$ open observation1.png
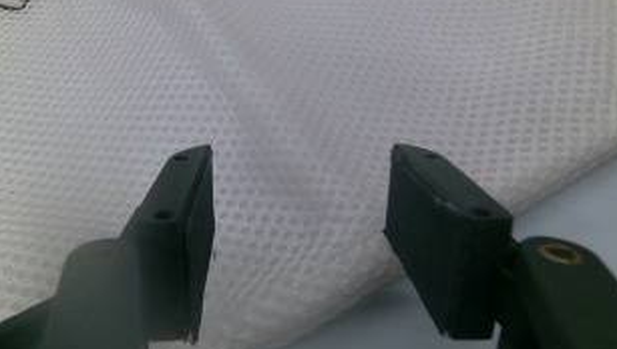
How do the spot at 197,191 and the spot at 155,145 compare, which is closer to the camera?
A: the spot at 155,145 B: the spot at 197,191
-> B
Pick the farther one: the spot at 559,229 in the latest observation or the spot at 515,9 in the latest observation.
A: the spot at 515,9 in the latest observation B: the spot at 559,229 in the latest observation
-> A
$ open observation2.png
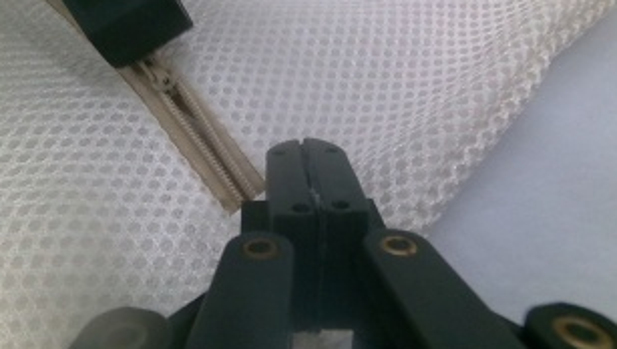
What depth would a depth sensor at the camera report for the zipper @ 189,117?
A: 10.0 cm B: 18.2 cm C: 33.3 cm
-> A
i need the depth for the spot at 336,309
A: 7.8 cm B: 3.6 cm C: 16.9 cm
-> A
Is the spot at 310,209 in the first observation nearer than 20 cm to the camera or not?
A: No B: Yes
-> B
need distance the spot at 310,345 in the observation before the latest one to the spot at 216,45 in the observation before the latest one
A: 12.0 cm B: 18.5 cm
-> A
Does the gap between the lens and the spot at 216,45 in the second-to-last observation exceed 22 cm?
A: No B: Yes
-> A
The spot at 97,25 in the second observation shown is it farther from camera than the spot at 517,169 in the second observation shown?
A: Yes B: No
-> B
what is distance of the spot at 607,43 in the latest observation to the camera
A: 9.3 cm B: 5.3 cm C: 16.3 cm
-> C
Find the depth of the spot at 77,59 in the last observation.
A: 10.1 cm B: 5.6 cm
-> A
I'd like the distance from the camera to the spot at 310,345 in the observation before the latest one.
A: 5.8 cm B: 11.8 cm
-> B
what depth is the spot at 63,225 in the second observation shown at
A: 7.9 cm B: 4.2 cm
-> A
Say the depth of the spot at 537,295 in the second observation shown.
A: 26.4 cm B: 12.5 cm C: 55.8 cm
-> B
